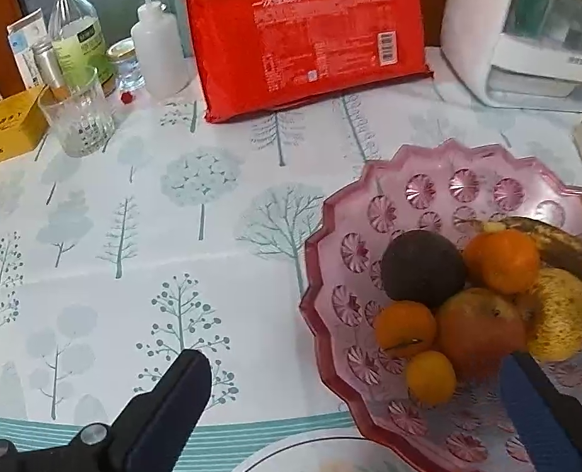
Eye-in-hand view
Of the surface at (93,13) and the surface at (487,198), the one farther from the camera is the surface at (93,13).
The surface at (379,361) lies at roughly 24.1 cm from the camera.
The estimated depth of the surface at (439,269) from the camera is 24.6 cm.
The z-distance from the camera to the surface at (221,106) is 41.1 cm.
